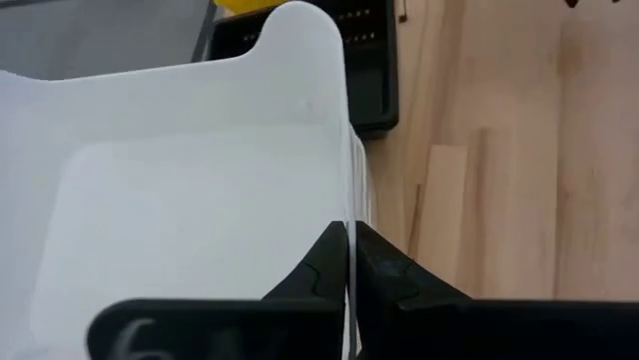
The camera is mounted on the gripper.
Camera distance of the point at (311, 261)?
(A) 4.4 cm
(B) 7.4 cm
B
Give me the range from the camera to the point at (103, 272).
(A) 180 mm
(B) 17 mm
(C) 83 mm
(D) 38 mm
A
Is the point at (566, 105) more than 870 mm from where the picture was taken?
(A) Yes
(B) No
B
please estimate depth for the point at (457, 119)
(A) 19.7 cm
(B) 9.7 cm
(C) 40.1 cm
C
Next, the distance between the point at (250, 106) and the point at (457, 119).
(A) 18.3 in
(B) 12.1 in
B
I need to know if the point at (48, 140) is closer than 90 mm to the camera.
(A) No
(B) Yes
A
